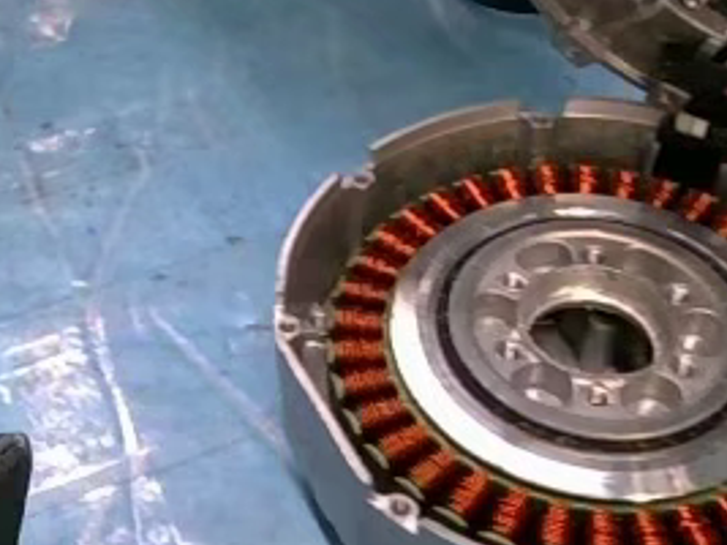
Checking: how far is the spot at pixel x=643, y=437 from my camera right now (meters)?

0.149 meters

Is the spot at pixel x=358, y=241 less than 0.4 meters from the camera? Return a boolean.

true

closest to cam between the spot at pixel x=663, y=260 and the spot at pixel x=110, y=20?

the spot at pixel x=663, y=260

